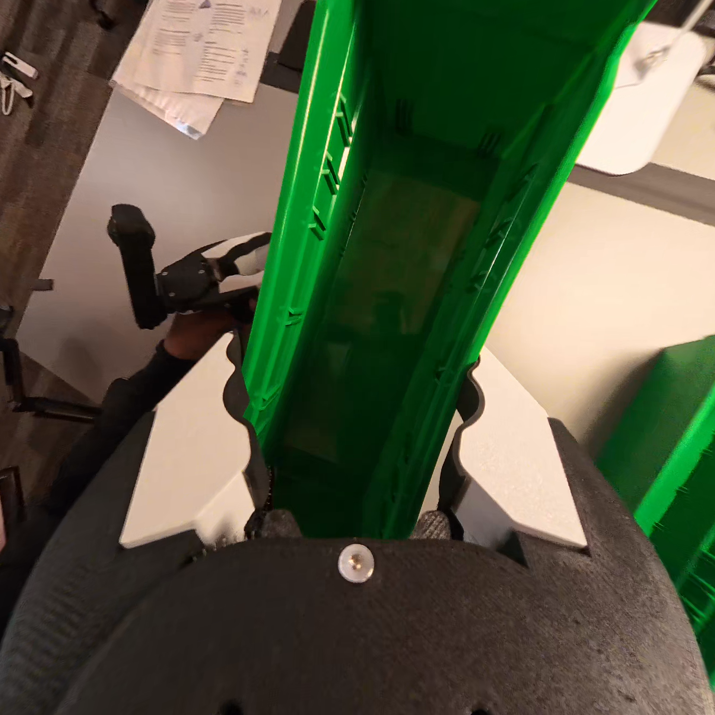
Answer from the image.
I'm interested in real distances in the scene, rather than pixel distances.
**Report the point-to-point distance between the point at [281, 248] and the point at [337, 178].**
~62 mm

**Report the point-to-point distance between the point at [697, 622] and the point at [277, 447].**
~385 mm

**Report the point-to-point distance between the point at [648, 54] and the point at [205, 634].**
~572 mm

